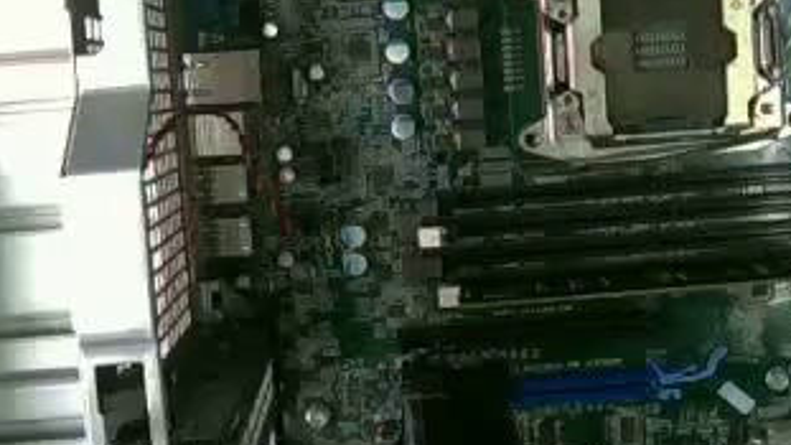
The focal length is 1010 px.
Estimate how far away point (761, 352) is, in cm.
35.5
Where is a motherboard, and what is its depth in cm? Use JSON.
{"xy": [642, 100], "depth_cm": 34.9}
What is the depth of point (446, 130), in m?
0.349
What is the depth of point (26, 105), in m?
0.365
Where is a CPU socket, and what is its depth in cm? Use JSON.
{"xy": [660, 31], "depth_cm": 34.8}
